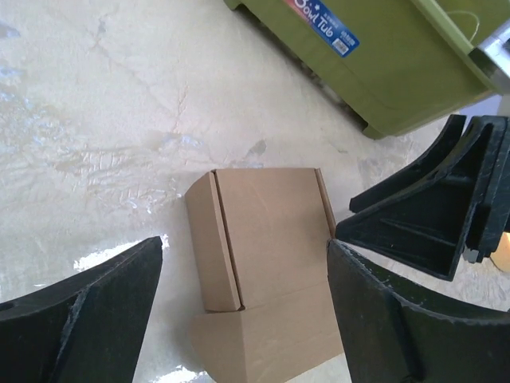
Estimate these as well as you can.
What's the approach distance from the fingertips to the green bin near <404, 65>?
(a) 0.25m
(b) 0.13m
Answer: a
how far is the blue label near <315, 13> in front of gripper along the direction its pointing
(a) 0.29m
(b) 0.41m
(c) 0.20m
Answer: a
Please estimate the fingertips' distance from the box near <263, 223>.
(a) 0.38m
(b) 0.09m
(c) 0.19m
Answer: b
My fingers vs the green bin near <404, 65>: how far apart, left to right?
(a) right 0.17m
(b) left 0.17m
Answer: a
